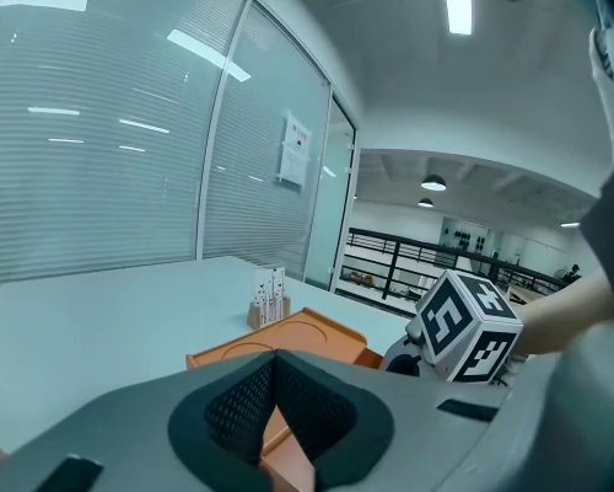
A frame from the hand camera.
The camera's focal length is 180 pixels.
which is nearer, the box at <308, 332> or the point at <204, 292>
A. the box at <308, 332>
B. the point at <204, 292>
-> A
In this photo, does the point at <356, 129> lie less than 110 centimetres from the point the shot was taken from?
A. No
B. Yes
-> A
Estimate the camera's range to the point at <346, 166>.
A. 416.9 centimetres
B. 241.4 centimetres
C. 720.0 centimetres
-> B
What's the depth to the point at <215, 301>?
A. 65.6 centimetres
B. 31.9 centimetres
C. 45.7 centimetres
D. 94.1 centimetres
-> C
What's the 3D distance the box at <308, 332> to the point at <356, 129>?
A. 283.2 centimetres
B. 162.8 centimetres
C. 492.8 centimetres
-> A
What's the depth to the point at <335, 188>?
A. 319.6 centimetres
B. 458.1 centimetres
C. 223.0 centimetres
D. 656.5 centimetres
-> C
